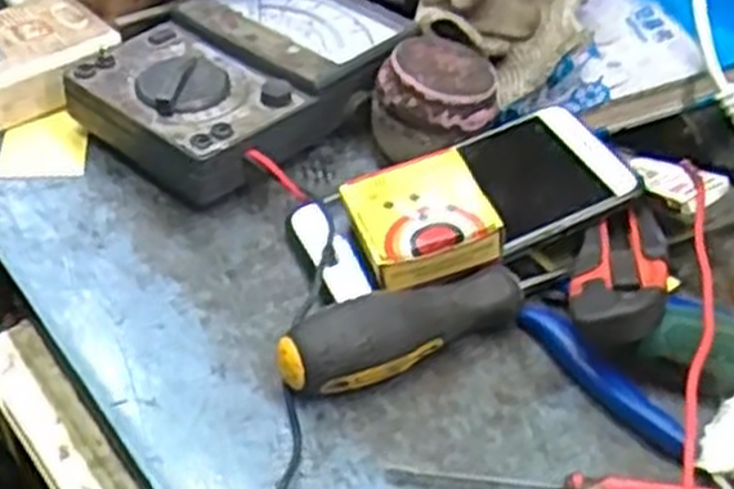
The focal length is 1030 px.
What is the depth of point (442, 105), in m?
0.519
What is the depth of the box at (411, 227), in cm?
45.7
